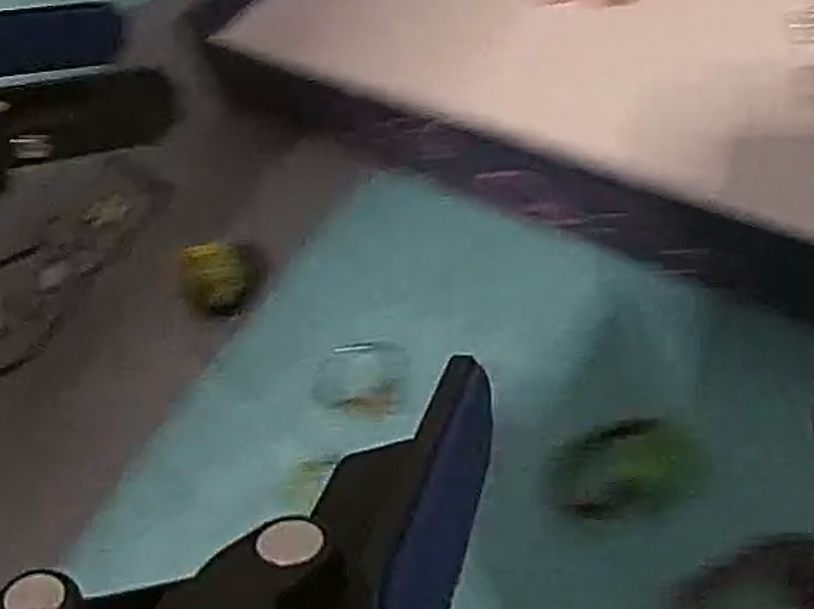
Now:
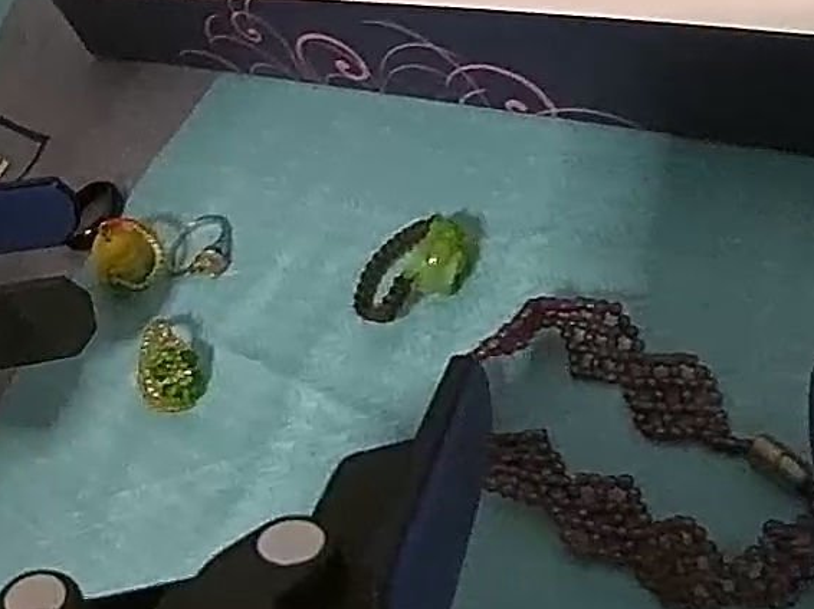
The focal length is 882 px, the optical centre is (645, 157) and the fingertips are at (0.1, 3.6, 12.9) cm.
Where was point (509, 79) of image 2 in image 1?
[722, 268]
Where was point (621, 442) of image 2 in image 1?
out of view
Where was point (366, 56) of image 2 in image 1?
[564, 208]
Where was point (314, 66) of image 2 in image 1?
[496, 196]
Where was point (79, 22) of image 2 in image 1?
[216, 72]
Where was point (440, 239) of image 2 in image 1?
[663, 454]
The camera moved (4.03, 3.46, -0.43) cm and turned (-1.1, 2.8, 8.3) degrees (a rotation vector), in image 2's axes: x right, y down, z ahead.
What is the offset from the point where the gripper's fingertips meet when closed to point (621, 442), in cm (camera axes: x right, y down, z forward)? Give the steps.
Match in image 1: out of view, so can't triangulate
Estimated depth ≈ 13.7 cm
Right of the camera ≈ -0.4 cm
Down from the camera ≈ 4.6 cm
From the fingertips = (right, down, depth) - fingertips = (-0.4, 4.6, 13.7) - (0.1, 3.6, 12.9) = (-0.5, 1.0, 0.8) cm
Between the fingers? maybe
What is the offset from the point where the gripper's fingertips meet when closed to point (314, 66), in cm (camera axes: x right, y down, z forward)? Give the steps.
Match in image 1: (496, 196)
Lens distortion: too large to triangulate
Estimated depth ≈ 21.2 cm
Right of the camera ≈ -8.4 cm
Down from the camera ≈ -2.3 cm
From the fingertips = (right, down, depth) - fingertips = (-8.4, -2.3, 21.2) - (0.1, 3.6, 12.9) = (-8.5, -5.9, 8.3) cm
Between the fingers? no
